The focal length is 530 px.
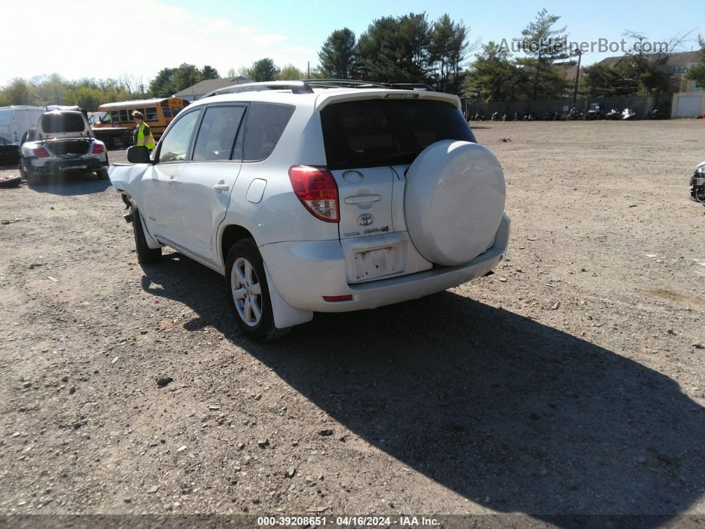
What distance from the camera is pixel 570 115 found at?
177 ft

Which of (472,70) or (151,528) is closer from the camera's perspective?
(151,528)

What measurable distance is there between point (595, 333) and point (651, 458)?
1.61 m

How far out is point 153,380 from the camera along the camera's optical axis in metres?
3.71

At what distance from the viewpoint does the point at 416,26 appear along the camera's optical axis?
60.5m

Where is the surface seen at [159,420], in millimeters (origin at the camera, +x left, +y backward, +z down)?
(1168, -3225, 944)

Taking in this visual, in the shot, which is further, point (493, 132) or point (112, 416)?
point (493, 132)

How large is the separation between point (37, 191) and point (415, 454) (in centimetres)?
1405

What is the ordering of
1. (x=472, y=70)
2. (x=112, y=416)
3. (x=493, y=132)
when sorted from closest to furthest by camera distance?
(x=112, y=416), (x=493, y=132), (x=472, y=70)

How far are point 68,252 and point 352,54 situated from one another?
223ft

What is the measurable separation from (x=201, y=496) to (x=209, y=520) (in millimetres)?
175

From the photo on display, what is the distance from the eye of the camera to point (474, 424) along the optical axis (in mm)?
3070

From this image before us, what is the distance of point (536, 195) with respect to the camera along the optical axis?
33.9 feet

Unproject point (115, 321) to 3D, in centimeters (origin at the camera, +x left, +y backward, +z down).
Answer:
(214, -479, 51)

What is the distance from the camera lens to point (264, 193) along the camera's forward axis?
3674mm

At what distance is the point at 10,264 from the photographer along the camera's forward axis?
6.79 metres

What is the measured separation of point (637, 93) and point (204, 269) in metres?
66.2

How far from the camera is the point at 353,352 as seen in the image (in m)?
4.03

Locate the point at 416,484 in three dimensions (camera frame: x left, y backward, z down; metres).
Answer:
(-0.31, -2.62, 1.09)

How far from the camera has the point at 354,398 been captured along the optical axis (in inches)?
134

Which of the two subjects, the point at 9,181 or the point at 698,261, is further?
the point at 9,181

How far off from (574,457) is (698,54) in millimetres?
75853

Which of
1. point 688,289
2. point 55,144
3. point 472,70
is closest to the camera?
point 688,289
